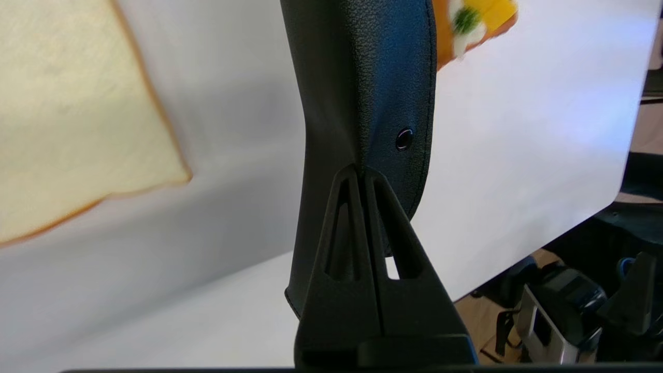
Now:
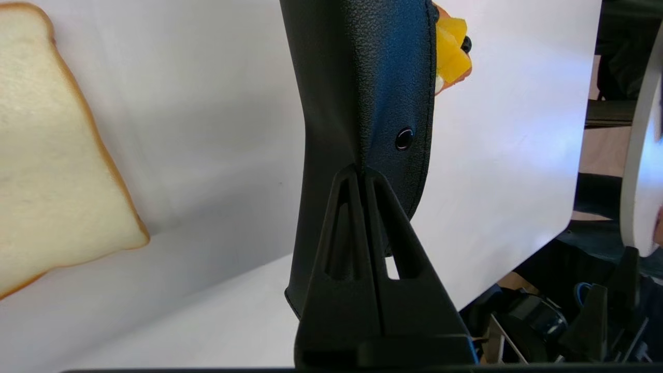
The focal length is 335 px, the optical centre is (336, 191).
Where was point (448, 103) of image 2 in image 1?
[483, 63]
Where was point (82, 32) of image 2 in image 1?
out of view
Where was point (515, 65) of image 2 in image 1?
[563, 23]
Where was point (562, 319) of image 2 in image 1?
[602, 293]
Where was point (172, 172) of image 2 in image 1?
[210, 117]
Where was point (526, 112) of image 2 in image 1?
[572, 75]
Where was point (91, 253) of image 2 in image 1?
[138, 185]
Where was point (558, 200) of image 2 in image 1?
[603, 175]
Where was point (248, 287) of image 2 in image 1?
[279, 235]
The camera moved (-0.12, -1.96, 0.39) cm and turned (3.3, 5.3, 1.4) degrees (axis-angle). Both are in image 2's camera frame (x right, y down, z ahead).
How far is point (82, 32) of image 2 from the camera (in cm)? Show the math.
In image 1: out of view, so can't triangulate
Depth ≈ 15.1 cm
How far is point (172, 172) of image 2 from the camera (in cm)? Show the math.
In image 1: (210, 117)
Lens distortion: small
With the camera's turn undone = (210, 117) rotated by (-3.3, -5.3, -1.4) degrees = (173, 138)
Shift in y = 138 − 172 = -34 px
Pixels from centre = 138 − 191 = -53 px
Depth = (focal length × move down − pixels from centre × move ahead) / shift = (335 × (-1.96) − (-53) × 0.39) / (-34) = (-656.6 − (-20.67)) / (-34) = -635.93 / (-34) = 18.7 cm
